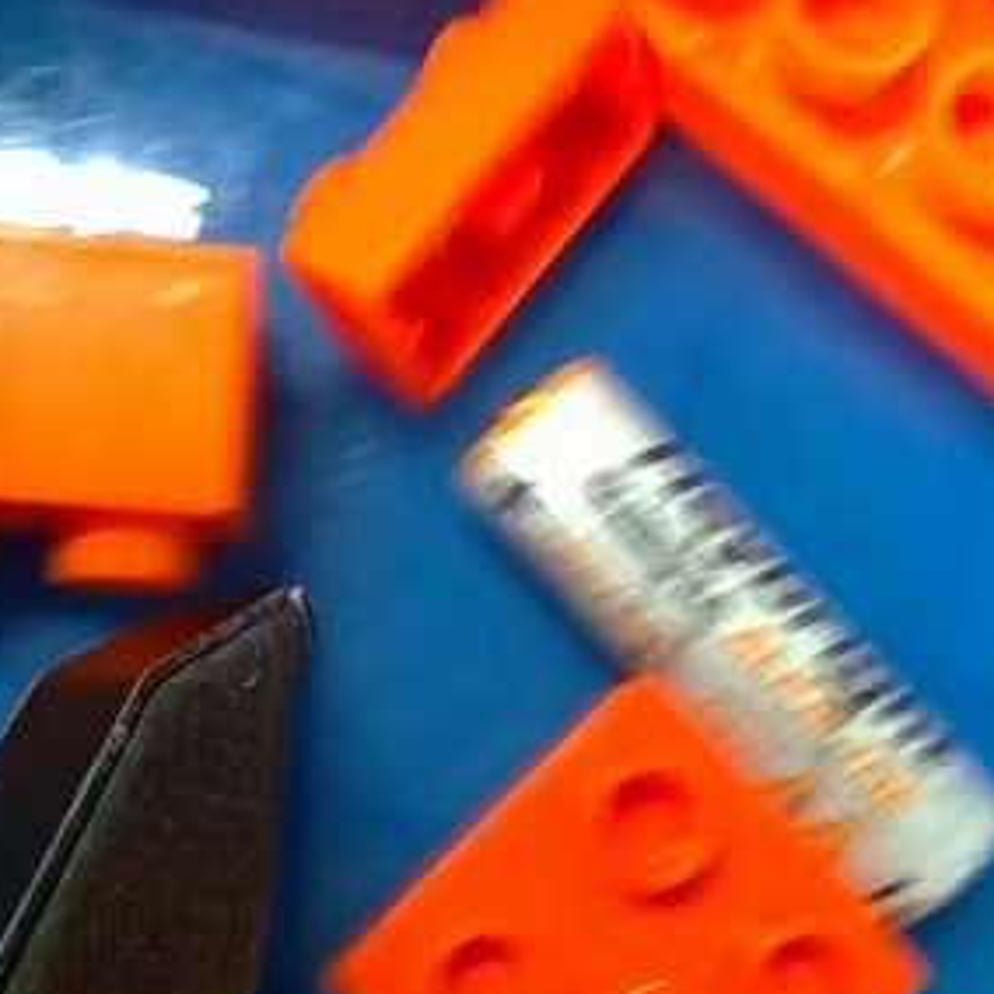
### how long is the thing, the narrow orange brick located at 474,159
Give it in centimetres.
approx. 3 centimetres

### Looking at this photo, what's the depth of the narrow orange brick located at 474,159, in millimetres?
approx. 98 millimetres

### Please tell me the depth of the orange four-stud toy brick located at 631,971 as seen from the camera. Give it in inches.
approx. 4 inches

